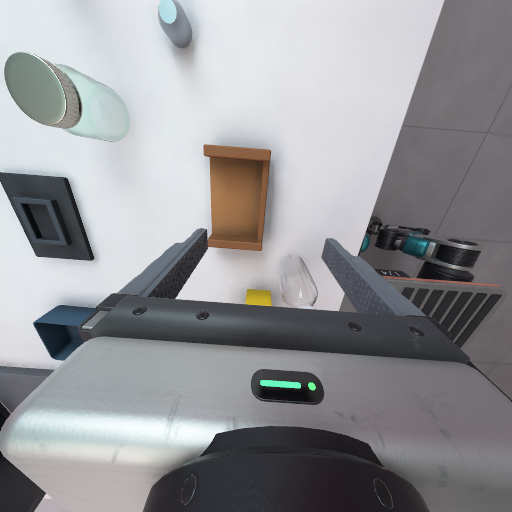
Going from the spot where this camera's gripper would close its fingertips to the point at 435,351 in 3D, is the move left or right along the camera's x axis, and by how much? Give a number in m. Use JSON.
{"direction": "right", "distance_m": 0.051}

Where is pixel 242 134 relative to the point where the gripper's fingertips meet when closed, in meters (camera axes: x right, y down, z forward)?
(-0.027, -0.136, 0.023)

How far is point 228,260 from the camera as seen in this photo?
0.306m

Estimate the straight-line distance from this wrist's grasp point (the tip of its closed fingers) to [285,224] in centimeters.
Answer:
8.5

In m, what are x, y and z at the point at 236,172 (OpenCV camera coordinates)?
(-0.025, -0.108, 0.242)

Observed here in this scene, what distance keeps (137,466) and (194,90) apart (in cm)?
29.5

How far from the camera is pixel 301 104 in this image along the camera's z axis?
21.7 cm

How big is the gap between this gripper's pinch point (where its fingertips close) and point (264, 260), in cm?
10.0

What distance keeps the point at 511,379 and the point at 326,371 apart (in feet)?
9.276

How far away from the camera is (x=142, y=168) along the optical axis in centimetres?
25.0

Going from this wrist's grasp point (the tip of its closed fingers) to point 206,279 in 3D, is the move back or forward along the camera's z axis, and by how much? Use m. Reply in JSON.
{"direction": "forward", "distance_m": 0.116}

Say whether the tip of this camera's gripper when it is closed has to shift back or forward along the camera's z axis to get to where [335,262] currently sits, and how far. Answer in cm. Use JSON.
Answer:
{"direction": "back", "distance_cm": 3.5}

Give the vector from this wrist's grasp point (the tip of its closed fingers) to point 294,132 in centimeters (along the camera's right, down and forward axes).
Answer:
(3.6, -13.7, 2.1)

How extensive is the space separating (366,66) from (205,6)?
175 millimetres

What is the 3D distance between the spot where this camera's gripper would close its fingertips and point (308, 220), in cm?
10.2

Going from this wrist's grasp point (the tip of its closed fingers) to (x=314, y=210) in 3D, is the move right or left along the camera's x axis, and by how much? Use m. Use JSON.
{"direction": "right", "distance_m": 0.073}

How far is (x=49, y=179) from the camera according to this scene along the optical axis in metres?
0.251

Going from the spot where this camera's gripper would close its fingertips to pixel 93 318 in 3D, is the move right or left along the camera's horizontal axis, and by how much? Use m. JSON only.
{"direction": "left", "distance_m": 0.080}

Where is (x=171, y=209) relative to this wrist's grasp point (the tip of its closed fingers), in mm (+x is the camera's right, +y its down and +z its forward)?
(-134, -54, 65)

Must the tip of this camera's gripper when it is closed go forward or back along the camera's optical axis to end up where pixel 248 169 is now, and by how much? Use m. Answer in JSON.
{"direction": "forward", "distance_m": 0.033}
